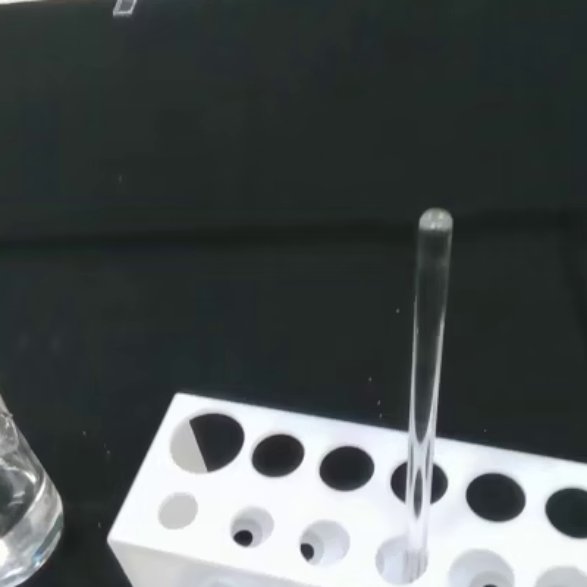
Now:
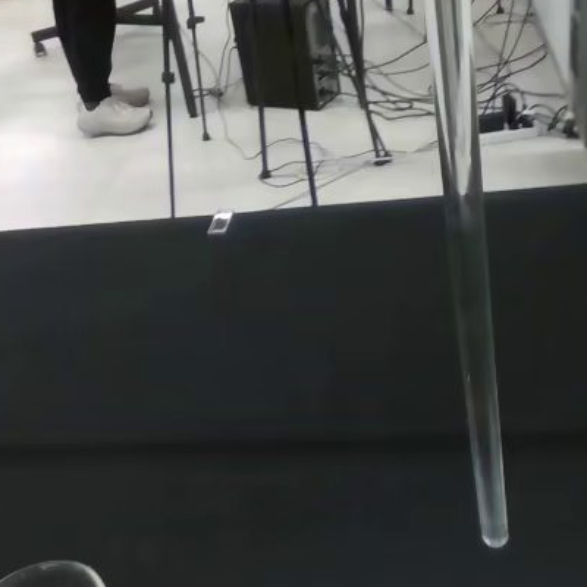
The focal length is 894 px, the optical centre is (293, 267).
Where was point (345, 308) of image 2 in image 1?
[258, 96]
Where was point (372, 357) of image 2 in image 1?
[283, 147]
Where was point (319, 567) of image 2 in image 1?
[224, 356]
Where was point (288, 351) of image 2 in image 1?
[197, 142]
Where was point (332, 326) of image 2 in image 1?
[243, 115]
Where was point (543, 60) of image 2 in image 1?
out of view
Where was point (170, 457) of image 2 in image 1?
[75, 252]
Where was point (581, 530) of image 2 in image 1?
[481, 313]
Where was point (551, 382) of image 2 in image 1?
[462, 168]
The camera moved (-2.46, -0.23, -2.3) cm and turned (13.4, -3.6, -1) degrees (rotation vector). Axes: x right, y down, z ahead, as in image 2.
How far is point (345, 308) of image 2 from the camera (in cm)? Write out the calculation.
In image 1: (258, 96)
Lens distortion: small
Corrected for the turn = (258, 96) rotated by (-13.4, 3.6, 1) degrees = (316, 307)
Shift in x = 316 − 345 = -29 px
Pixels from centre = 316 − 293 = 23 px
Depth = (focal length × move right − pixels from centre × move ahead) ÷ shift = (894 × (-2.46) − 23 × (-2.3)) ÷ (-29) = (-2199.24 − (-52.9)) ÷ (-29) = -2146.34 ÷ (-29) = 74.0 cm
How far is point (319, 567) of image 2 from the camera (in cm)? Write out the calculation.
In image 1: (224, 356)
Lens distortion: small
Corrected for the turn = (224, 356) rotated by (-13.4, 3.6, 1) degrees = (275, 575)
Shift in x = 275 − 319 = -44 px
Pixels from centre = 275 − 293 = -18 px
Depth = (focal length × move right − pixels from centre × move ahead) ÷ shift = (894 × (-2.46) − (-18) × (-2.3)) ÷ (-44) = (-2199.24 − 41.4) ÷ (-44) = -2240.64 ÷ (-44) = 50.9 cm
